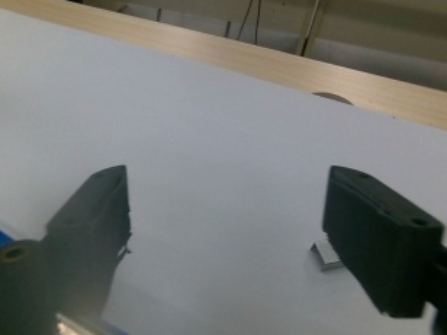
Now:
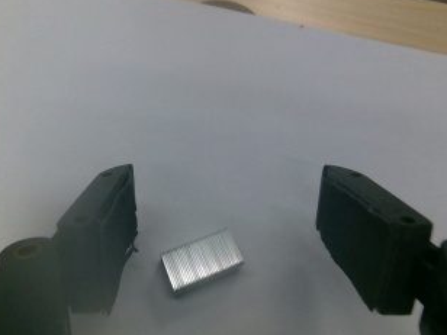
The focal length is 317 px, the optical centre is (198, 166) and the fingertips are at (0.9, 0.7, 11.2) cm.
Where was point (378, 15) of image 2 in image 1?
out of view
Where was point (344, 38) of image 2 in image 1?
[427, 128]
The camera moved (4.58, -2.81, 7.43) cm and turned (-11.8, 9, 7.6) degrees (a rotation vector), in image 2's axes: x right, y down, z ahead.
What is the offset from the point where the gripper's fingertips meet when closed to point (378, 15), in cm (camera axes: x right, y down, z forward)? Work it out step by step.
Same point in image 1: out of view, so can't triangulate
Estimated depth ≈ 22.3 cm
Right of the camera ≈ 12.8 cm
Down from the camera ≈ -10.8 cm
Offset = (right, down, depth) − fingertips = (12.8, -10.8, 22.3) − (0.9, 0.7, 11.2) = (11.9, -11.5, 11.1) cm
Between the fingers? no
